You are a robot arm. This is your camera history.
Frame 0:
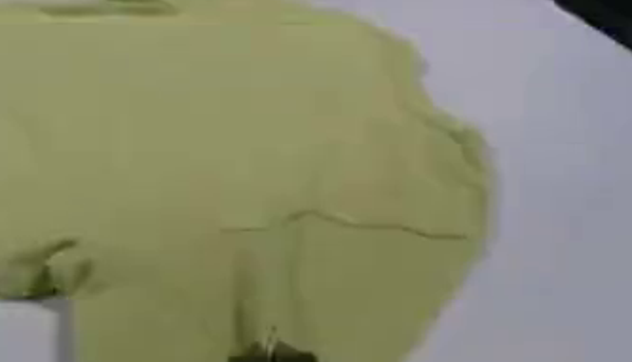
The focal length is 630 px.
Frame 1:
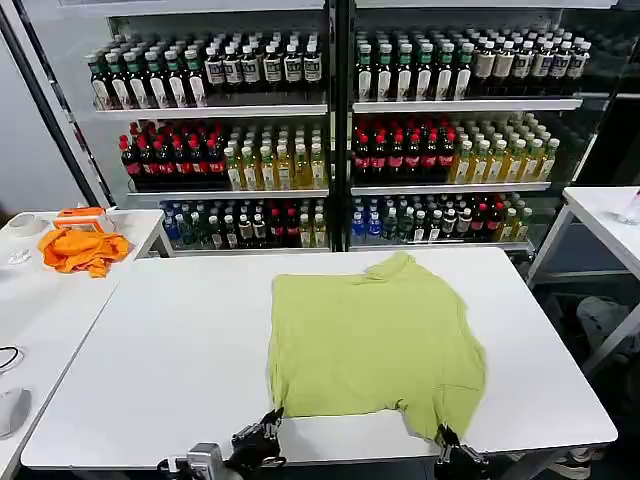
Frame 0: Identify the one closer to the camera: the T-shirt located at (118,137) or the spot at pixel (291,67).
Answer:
the T-shirt located at (118,137)
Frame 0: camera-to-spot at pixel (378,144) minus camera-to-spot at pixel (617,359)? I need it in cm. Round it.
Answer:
12 centimetres
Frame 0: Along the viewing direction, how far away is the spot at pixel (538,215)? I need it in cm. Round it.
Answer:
34 centimetres
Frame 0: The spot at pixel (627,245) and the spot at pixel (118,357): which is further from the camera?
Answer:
the spot at pixel (627,245)
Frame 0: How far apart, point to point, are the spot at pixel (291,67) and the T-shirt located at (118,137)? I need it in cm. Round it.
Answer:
15 centimetres
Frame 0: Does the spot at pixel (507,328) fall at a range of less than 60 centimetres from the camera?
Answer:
yes
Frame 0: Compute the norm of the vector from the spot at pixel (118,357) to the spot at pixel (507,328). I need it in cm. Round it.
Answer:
15 centimetres
